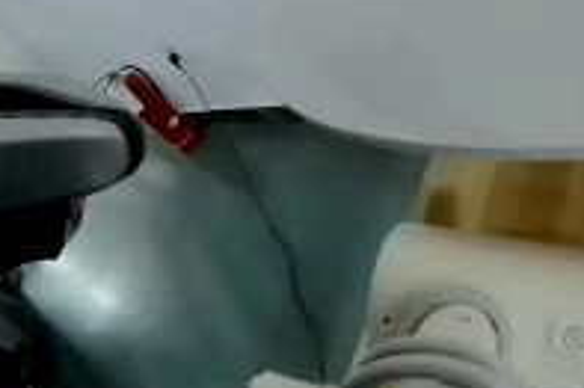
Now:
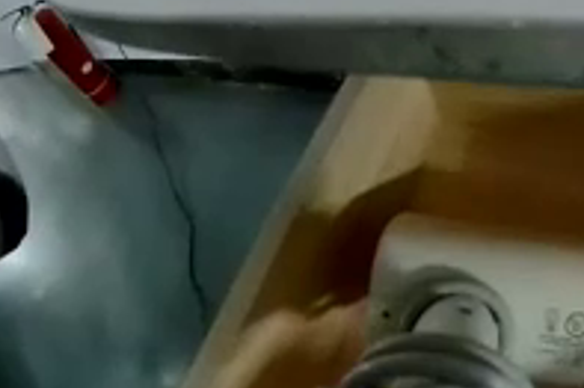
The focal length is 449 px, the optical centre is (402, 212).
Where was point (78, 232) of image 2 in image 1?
[180, 268]
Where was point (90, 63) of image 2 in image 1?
[176, 117]
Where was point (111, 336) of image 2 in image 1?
[223, 359]
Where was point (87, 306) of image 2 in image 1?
[197, 332]
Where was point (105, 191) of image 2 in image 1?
[203, 230]
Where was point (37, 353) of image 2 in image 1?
[149, 379]
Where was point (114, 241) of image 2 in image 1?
[216, 272]
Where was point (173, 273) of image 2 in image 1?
[275, 295]
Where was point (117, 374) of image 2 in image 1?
out of view
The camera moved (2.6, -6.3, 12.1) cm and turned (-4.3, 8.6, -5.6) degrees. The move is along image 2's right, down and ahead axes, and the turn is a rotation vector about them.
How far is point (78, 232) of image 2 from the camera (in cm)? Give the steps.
Same point in image 1: (180, 268)
Lens distortion: too large to triangulate
Depth ≈ 133.1 cm
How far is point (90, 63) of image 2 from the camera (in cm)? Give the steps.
Same point in image 1: (176, 117)
Lens distortion: too large to triangulate
Depth ≈ 153.6 cm
